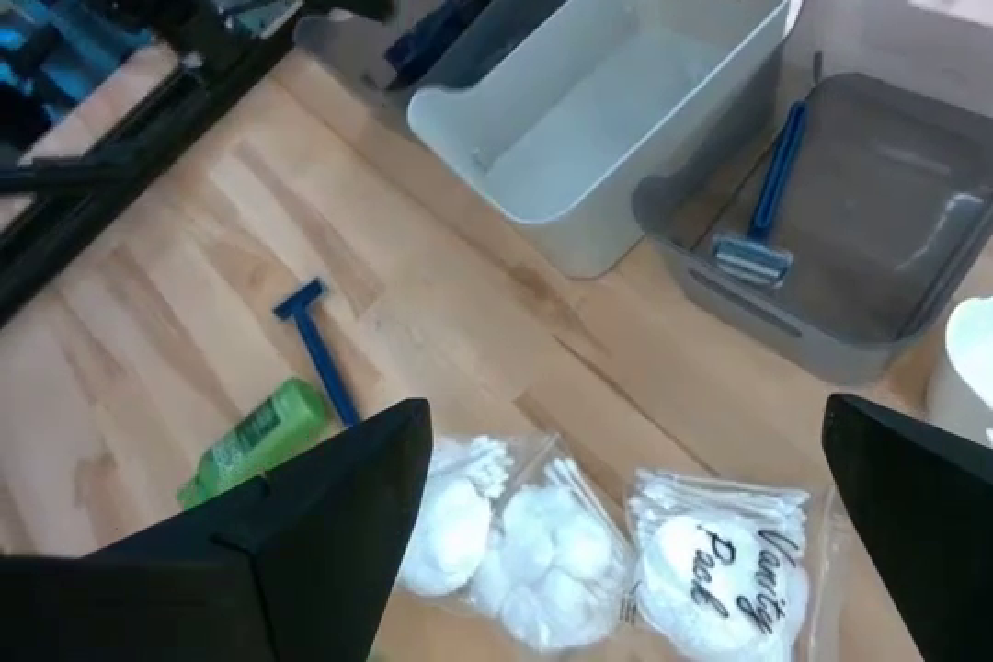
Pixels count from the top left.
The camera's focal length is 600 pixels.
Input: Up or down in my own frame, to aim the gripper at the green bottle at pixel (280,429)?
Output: down
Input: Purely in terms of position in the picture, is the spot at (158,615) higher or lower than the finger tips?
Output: lower
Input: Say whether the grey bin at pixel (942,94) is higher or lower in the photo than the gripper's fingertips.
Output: higher
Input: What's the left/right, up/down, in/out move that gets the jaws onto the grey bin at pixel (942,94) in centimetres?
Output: right: 19.2, then up: 6.2, then forward: 26.8
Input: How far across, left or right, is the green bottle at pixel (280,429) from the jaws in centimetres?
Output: left: 19.2
